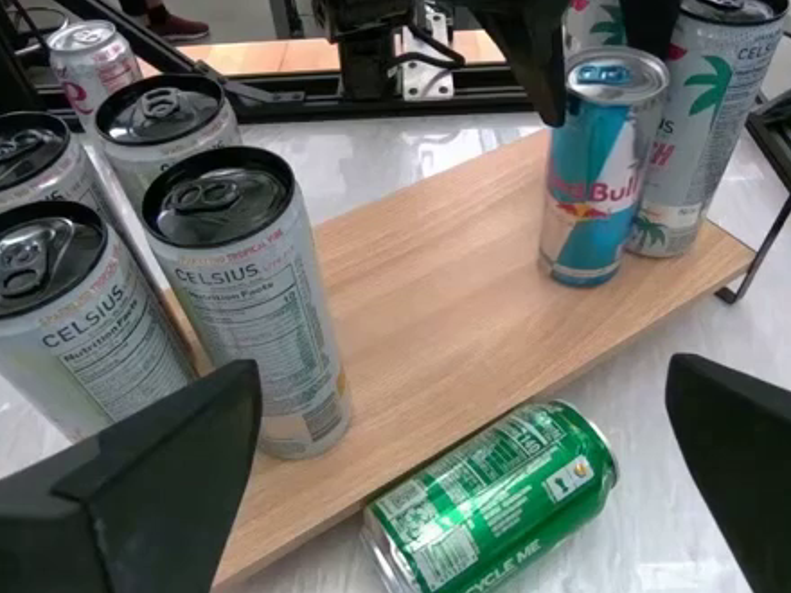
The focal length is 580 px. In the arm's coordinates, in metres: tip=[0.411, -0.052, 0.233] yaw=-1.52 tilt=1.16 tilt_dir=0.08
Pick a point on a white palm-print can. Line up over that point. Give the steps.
White palm-print can: pixel (700, 117)
Spot straight below the gripper: below the picture
Error right in the picture ≈ 0.138 m
Error up in the picture ≈ 0.211 m
Picture right, in the arm's axes = (cos(yaw), sin(yaw)) = (cos(-1.52), sin(-1.52)) = (0.051, -0.999)
Picture up, in the arm's axes = (-sin(yaw), cos(yaw)) = (0.999, 0.051)
Move = error right × picture right + error up × picture up = 0.138 × (0.051, -0.999) + 0.211 × (0.999, 0.051) = (0.218, -0.127) m
Goal = tip + move = (0.411, -0.052) + (0.218, -0.127) = (0.629, -0.179) m
Distance to move = √(0.218² + (-0.127)²) = 0.252 m
Lined up to begin with (within 0.02 m)? 0.252 ≥ 0.02, so no
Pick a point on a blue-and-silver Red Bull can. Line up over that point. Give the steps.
Blue-and-silver Red Bull can: pixel (595, 177)
Spot straight below the gripper: below the picture
Error right in the picture ≈ 0.083 m
Error up in the picture ≈ 0.188 m
Picture right, in the arm's axes = (cos(yaw), sin(yaw)) = (cos(-1.52), sin(-1.52)) = (0.051, -0.999)
Picture up, in the arm's axes = (-sin(yaw), cos(yaw)) = (0.999, 0.051)
Move = error right × picture right + error up × picture up = 0.083 × (0.051, -0.999) + 0.188 × (0.999, 0.051) = (0.192, -0.073) m
Goal = tip + move = (0.411, -0.052) + (0.192, -0.073) = (0.603, -0.125) m
Distance to move = √(0.192² + (-0.073)²) = 0.205 m
Lined up to begin with (within 0.02 m)? 0.205 ≥ 0.02, so no
